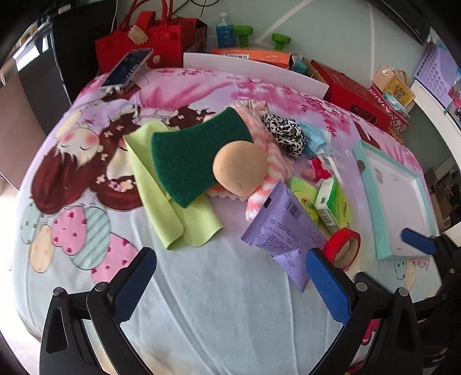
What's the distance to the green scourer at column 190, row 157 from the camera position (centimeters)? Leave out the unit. 15.4
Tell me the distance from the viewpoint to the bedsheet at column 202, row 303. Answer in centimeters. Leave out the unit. 14.3
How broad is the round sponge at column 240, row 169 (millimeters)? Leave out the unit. 51
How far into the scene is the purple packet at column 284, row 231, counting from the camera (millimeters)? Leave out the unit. 137
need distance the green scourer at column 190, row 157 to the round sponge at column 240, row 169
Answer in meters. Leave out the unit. 0.046
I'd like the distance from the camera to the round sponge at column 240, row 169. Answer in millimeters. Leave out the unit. 155
